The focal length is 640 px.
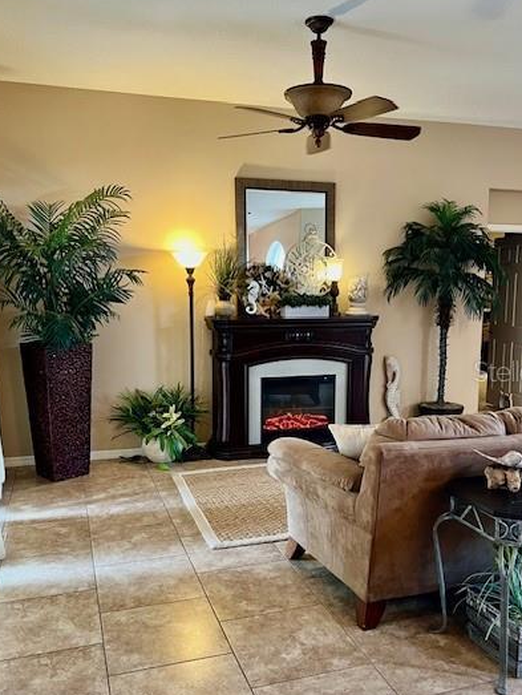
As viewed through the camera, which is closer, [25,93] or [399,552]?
[399,552]

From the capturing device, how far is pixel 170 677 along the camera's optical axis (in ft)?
8.06

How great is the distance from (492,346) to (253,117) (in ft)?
13.7

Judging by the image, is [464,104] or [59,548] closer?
[59,548]

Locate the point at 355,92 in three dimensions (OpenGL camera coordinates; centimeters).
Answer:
(77, 206, -523)

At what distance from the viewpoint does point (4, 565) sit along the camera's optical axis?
136 inches

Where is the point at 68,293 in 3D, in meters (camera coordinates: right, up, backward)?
(-1.44, 0.40, -4.84)

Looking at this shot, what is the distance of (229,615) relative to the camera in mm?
2908

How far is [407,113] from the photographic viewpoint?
19.3 ft

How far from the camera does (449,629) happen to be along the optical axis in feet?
9.09

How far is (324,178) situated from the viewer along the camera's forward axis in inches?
233

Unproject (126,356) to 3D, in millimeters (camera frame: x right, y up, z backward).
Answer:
(-1155, -82, -5550)

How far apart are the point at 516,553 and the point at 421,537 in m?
0.44

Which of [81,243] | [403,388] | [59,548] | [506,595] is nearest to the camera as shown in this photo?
[506,595]

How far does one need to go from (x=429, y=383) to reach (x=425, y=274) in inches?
45.1

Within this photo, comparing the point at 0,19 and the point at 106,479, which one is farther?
the point at 106,479

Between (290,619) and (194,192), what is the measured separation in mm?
3816

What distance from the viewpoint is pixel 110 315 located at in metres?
5.41

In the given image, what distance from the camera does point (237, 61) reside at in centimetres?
446

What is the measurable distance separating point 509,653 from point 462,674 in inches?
8.0

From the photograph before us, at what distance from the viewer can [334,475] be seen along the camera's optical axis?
9.53 feet

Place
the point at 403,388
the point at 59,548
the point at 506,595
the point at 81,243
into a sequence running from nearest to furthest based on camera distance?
the point at 506,595, the point at 59,548, the point at 81,243, the point at 403,388

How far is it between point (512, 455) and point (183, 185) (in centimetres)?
393
